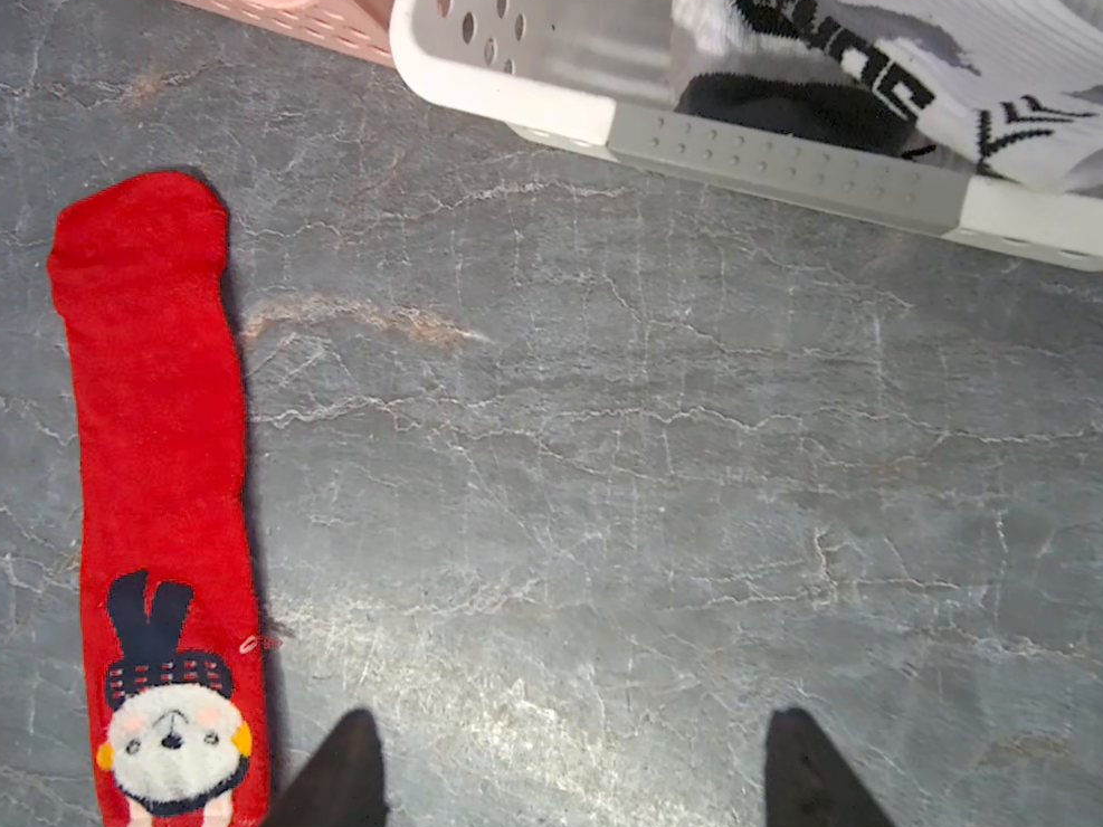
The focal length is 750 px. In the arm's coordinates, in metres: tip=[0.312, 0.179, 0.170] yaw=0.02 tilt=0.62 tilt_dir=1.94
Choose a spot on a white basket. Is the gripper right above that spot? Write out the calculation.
White basket: at (529, 17)
Spot straight below the gripper: (685, 554)
Gap right in the image ≈ -0.049 m
Gap up in the image ≈ 0.168 m
Image right, in the arm's axes = (cos(yaw), sin(yaw)) = (cos(0.02), sin(0.02)) = (1.000, 0.020)
Image up, in the arm's axes = (-sin(yaw), cos(yaw)) = (-0.020, 1.000)
Move = gap right × image right + gap up × image up = -0.049 × (1.000, 0.020) + 0.168 × (-0.020, 1.000) = (-0.052, 0.167) m
New position = tip + move = (0.312, 0.179) + (-0.052, 0.167) = (0.260, 0.346) m
Distance to move = √((-0.052)² + 0.167²) = 0.175 m
Lined up (within 0.02 m)? 0.175 ≥ 0.02, so no
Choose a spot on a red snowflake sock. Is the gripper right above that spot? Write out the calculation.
Red snowflake sock: at (141, 240)
Spot straight below the gripper: (685, 554)
Gap right in the image ≈ -0.220 m
Gap up in the image ≈ 0.108 m
Image right, in the arm's axes = (cos(yaw), sin(yaw)) = (cos(0.02), sin(0.02)) = (1.000, 0.020)
Image up, in the arm's axes = (-sin(yaw), cos(yaw)) = (-0.020, 1.000)
Move = gap right × image right + gap up × image up = -0.220 × (1.000, 0.020) + 0.108 × (-0.020, 1.000) = (-0.222, 0.104) m
New position = tip + move = (0.312, 0.179) + (-0.222, 0.104) = (0.090, 0.283) m
Distance to move = √((-0.222)² + 0.104²) = 0.245 m
Lined up (within 0.02 m)? 0.245 ≥ 0.02, so no
